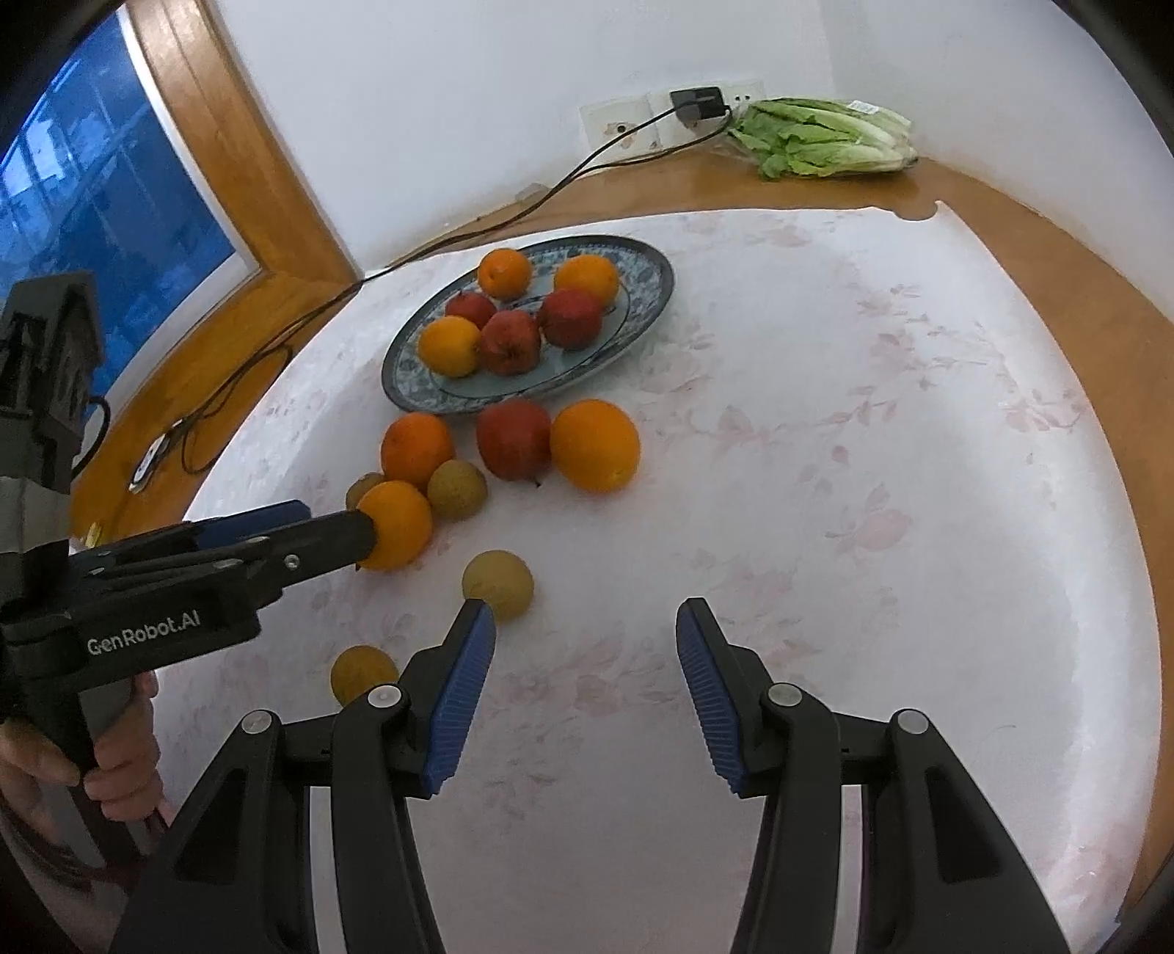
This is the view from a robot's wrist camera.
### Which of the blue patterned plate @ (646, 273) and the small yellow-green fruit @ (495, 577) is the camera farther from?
the blue patterned plate

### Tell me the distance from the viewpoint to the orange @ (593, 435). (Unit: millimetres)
154 millimetres

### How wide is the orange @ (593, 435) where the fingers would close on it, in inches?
1.2 inches

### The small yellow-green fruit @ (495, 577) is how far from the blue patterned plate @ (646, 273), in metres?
0.191 metres

